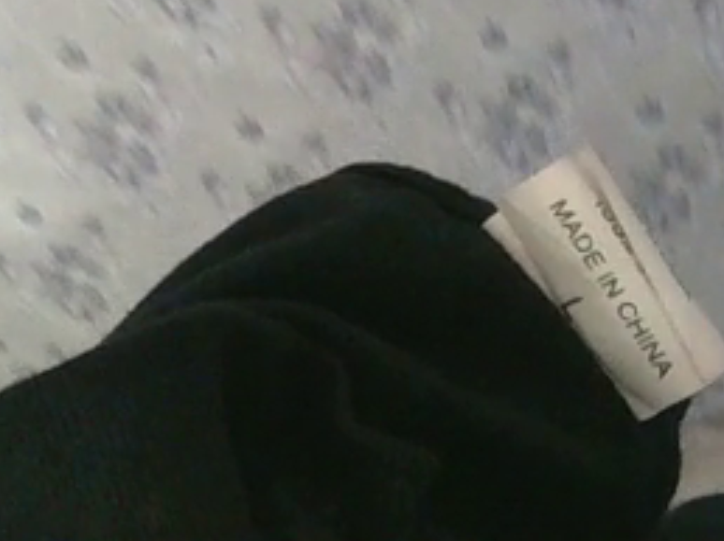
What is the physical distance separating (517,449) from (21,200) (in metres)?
0.43

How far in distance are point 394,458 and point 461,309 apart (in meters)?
0.02

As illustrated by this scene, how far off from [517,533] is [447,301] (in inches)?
1.18

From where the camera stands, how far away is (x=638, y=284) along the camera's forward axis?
137mm

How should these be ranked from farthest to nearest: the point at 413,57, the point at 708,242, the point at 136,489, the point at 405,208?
the point at 708,242 → the point at 413,57 → the point at 405,208 → the point at 136,489

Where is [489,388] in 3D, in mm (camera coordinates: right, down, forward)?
(15, 14, 132)

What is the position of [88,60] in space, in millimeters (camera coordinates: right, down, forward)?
(-121, -93, 478)

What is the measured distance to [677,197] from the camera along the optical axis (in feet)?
1.84

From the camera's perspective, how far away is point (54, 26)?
466 mm

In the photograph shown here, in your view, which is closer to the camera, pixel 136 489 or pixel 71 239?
pixel 136 489

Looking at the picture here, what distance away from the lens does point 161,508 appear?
0.304ft

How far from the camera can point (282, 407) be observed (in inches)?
4.28

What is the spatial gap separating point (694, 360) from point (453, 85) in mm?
383

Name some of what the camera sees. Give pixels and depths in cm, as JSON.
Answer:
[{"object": "black shirt", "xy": [315, 449], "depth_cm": 11.0}]

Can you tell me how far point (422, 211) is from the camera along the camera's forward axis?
131mm

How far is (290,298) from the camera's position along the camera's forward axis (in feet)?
0.40

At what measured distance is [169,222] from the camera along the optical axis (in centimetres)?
53.3

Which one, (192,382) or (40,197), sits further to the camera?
(40,197)
